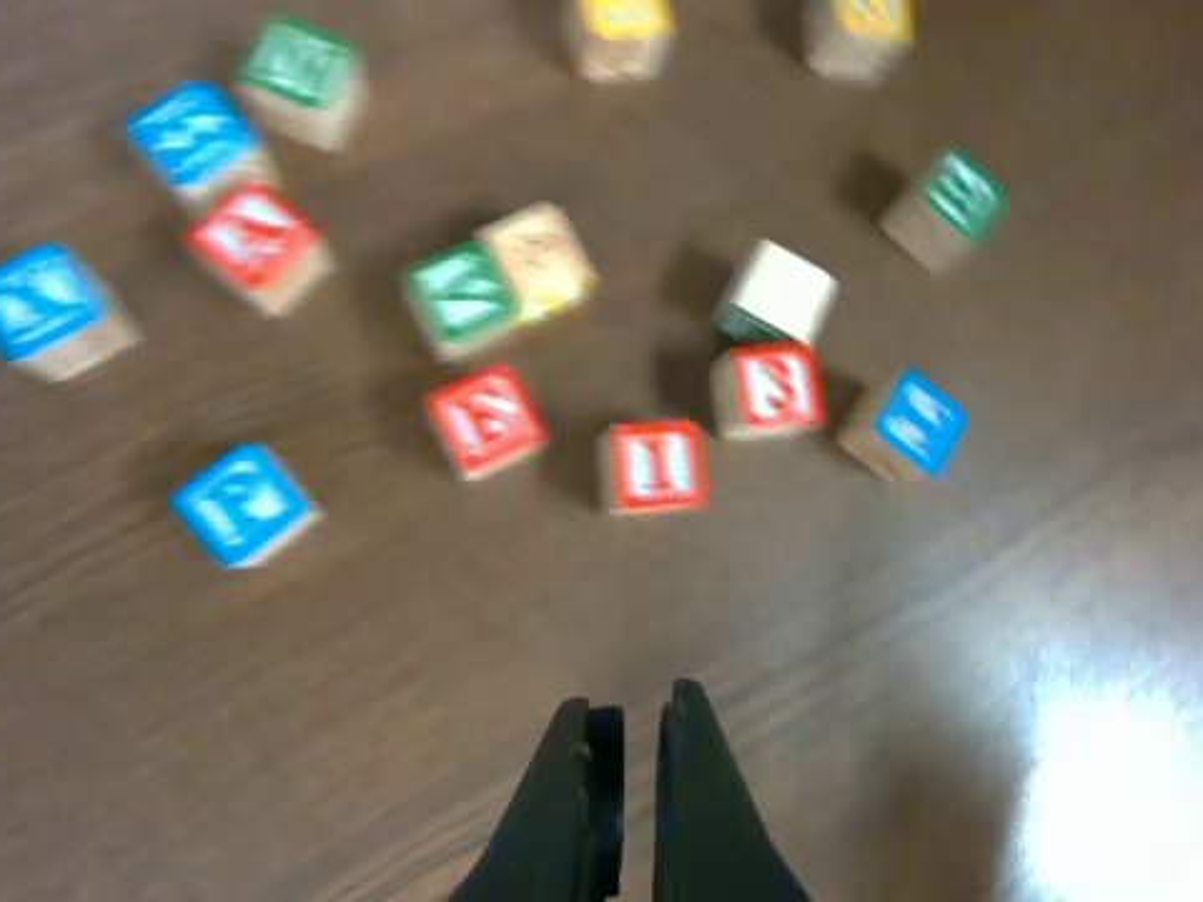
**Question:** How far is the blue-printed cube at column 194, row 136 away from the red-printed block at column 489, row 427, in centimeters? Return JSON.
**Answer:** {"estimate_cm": 14.3}

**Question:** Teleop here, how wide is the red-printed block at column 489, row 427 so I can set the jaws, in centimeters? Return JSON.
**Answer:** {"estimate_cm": 3.5}

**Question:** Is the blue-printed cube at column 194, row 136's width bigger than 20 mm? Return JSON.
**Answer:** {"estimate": true}

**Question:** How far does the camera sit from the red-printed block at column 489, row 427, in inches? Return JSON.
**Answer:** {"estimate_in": 11.2}

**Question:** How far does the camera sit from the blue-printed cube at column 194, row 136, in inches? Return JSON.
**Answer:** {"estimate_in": 11.0}

